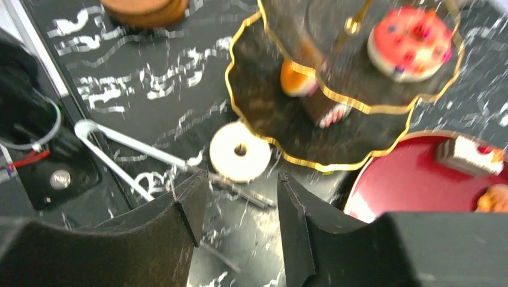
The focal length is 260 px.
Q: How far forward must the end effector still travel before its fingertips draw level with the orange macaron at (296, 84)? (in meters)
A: 0.18m
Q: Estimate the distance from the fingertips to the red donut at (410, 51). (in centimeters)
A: 18cm
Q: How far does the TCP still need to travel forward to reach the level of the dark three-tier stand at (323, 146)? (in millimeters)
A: 130mm
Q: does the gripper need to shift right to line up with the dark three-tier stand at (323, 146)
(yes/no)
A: yes
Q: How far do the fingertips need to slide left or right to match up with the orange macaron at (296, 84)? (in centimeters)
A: 6cm right
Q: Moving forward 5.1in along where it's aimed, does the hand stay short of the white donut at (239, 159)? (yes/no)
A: no
